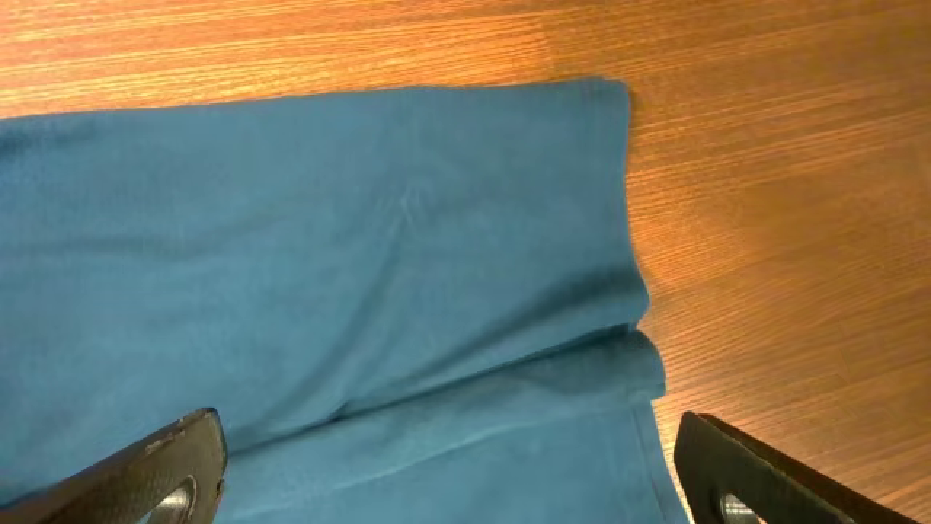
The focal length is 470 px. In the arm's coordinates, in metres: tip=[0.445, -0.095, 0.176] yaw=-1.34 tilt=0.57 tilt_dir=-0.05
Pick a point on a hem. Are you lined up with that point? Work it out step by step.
Hem: at (617, 189)
Going straight down, the gripper lands at: (407, 357)
Error right in the image ≈ 0.131 m
Error up in the image ≈ 0.105 m
Image right, in the arm's axes = (cos(yaw), sin(yaw)) = (cos(-1.34), sin(-1.34)) = (0.229, -0.973)
Image up, in the arm's axes = (-sin(yaw), cos(yaw)) = (0.973, 0.229)
Move = error right × image right + error up × image up = 0.131 × (0.229, -0.973) + 0.105 × (0.973, 0.229) = (0.132, -0.103) m
Goal = tip + move = (0.445, -0.095) + (0.132, -0.103) = (0.577, -0.198) m
Distance to move = √(0.132² + (-0.103)²) = 0.167 m
Lined up (within 0.02 m)? 0.167 ≥ 0.02, so no
